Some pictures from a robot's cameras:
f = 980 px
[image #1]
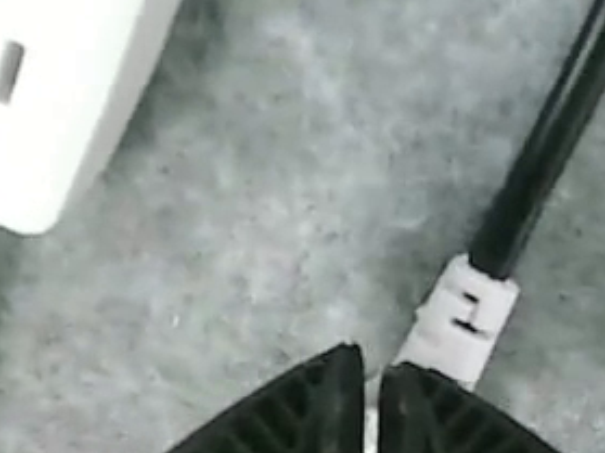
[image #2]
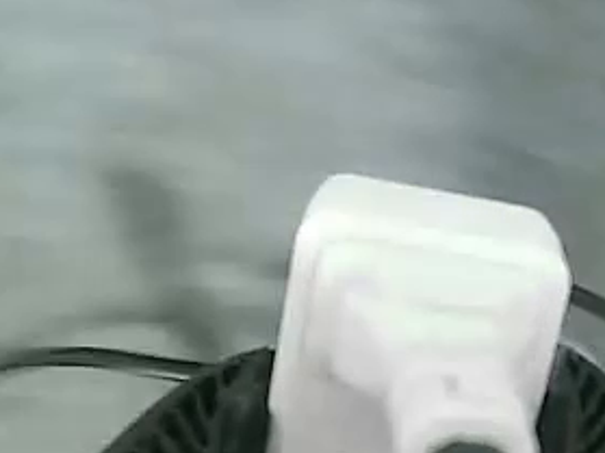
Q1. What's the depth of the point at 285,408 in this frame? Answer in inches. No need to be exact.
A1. 5

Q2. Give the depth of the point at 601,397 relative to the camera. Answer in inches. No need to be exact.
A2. 4

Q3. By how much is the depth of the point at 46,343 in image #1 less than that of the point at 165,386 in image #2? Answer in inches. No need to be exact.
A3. 3

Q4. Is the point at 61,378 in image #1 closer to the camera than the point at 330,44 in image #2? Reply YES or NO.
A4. YES.

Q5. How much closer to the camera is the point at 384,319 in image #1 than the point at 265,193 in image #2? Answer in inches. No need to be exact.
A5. 3

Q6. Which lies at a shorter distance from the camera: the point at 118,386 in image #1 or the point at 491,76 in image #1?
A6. point at 491,76 in image #1

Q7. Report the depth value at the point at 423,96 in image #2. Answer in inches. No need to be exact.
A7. 8

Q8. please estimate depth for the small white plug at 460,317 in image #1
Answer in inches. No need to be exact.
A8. 5

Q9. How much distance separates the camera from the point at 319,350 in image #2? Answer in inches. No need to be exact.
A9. 5

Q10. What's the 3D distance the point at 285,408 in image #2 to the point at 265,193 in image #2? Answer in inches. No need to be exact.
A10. 3

